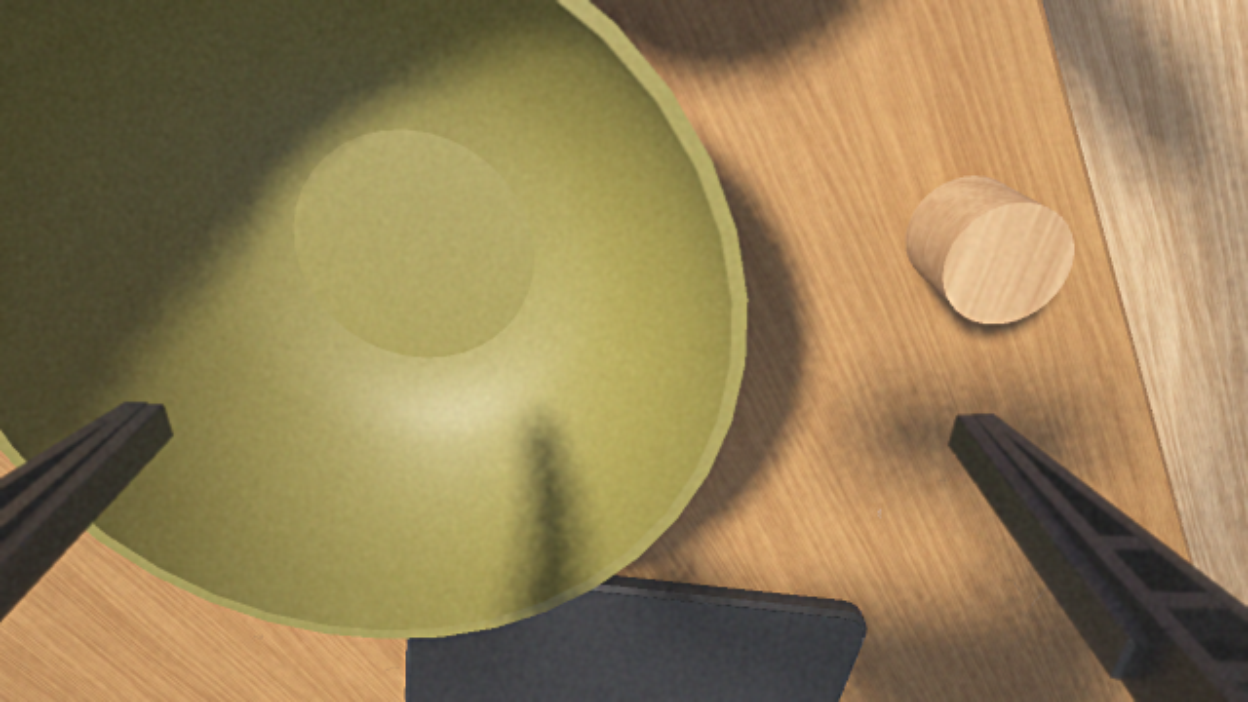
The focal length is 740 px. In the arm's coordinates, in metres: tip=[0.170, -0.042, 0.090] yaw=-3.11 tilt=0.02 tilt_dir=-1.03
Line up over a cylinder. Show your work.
Cylinder: at (989, 248)
Where the gripper would land: (589, 223)
Offset right in the picture ≈ 0.096 m
Offset up in the picture ≈ 0.001 m
Picture right, in the arm's axes = (cos(yaw), sin(yaw)) = (cos(-3.11), sin(-3.11)) = (-1.000, -0.032)
Picture up, in the arm's axes = (-sin(yaw), cos(yaw)) = (0.032, -1.000)
Move = offset right * picture right + offset up * picture up = 0.096 * (-1.000, -0.032) + 0.001 * (0.032, -1.000) = (-0.096, -0.004) m
New position = tip + move = (0.170, -0.042) + (-0.096, -0.004) = (0.074, -0.046) m
Length of the move = sqrt((-0.096)^2 + (-0.004)^2) = 0.096 m
Already lined up (within 0.02 m)? 0.096 >= 0.02, so no
